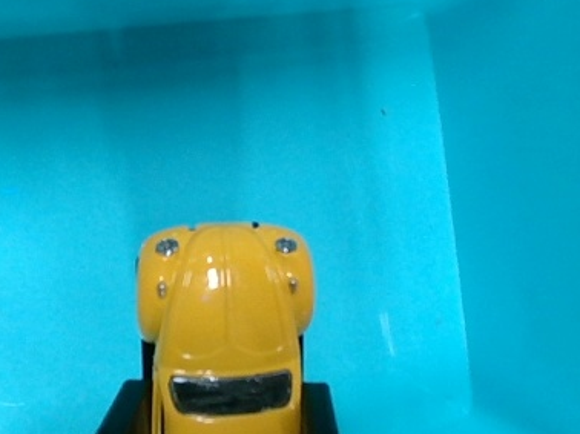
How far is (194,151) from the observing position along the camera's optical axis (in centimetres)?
25.9

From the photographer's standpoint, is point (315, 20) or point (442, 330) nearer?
point (315, 20)

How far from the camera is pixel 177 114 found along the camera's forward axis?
0.255m

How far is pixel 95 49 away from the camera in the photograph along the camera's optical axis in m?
0.240

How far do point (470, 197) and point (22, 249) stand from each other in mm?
217

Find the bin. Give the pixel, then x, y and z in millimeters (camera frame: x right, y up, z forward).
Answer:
(539, 215), at (117, 1, 283)

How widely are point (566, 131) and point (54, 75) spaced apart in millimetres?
218

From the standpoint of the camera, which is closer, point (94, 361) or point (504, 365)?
point (94, 361)

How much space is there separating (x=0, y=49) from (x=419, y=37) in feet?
0.649

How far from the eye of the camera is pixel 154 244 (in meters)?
0.157

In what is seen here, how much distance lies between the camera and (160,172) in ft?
0.831

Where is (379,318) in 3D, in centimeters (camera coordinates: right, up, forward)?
(4.5, -5.1, 30.5)

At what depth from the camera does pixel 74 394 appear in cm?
24.6

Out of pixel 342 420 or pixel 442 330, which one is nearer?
pixel 342 420

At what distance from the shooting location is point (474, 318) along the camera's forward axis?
0.324 m

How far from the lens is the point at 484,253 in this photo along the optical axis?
1.026 feet

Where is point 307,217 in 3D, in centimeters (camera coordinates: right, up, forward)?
(0.8, 0.0, 28.6)

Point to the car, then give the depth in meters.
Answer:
(223,382), 0.145 meters

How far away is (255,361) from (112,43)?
0.520ft
